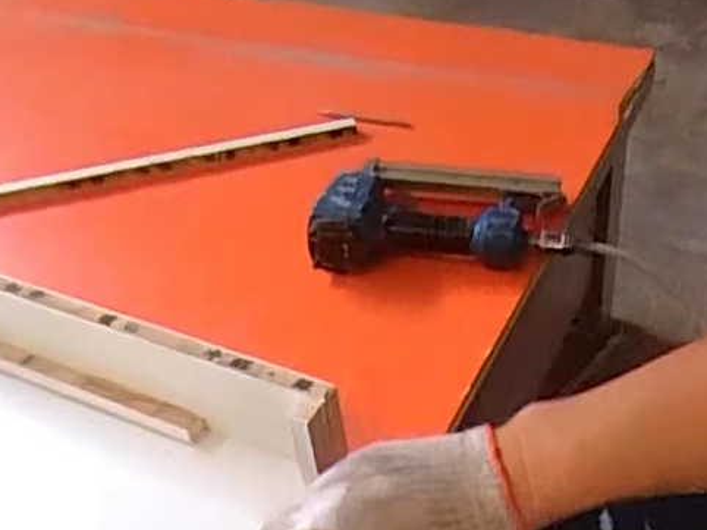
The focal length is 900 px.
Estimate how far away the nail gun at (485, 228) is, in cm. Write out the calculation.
Opposite edges: (308, 218), (560, 209)
Real size: about 25.2 cm
Apparent size = sqrt((560 - 308)^2 + (218 - 209)^2) = 252 px
Distance = focal length * real size / apparent size = 900 * 25.2 / 252 = 90.0 cm
